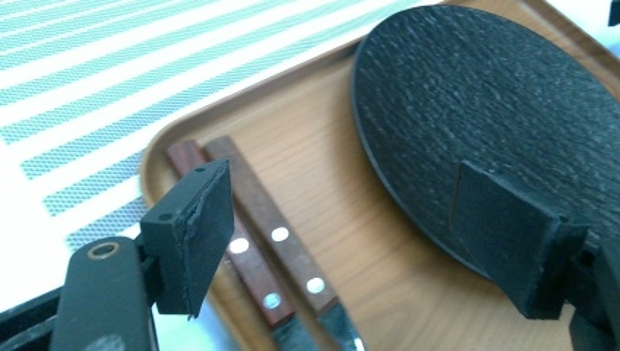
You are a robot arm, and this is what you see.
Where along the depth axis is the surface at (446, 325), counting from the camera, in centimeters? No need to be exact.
15 cm
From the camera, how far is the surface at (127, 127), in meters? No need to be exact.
0.17 m
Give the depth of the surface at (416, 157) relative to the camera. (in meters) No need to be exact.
0.18 m
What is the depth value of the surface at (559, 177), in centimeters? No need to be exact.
20 cm
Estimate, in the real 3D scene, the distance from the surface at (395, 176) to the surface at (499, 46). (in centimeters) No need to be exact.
16 cm
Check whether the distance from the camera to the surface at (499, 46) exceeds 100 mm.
Yep
